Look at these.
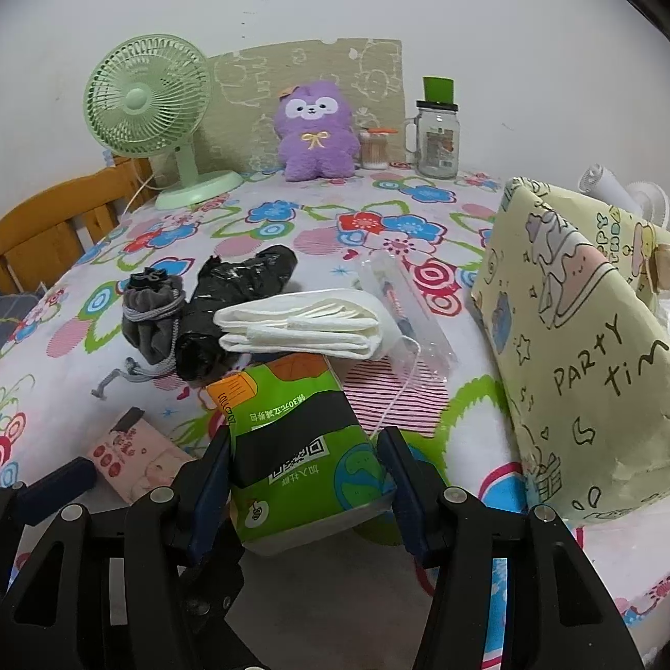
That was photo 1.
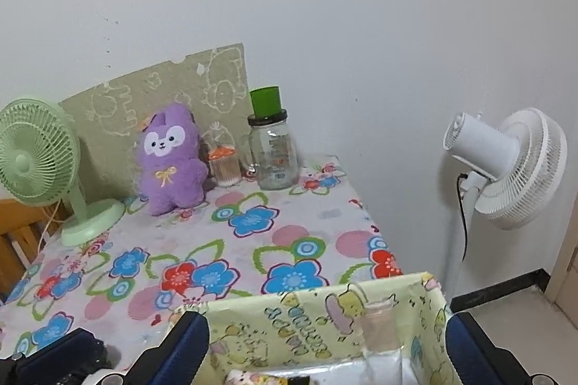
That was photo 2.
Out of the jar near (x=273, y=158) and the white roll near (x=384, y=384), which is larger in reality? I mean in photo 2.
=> The jar.
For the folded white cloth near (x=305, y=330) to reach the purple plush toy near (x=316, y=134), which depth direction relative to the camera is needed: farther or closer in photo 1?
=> Farther.
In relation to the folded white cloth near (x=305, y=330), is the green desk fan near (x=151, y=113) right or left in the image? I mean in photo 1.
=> Left.
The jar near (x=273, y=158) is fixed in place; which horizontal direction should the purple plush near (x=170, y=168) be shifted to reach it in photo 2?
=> Right.
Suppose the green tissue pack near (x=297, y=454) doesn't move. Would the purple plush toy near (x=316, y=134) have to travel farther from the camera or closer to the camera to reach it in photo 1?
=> Closer.
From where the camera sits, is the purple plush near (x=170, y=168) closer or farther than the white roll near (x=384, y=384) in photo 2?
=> Farther.
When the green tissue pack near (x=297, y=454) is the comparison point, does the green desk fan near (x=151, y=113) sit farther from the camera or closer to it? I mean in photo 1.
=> Farther.
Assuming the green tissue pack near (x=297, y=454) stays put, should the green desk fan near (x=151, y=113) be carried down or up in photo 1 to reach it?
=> Down.
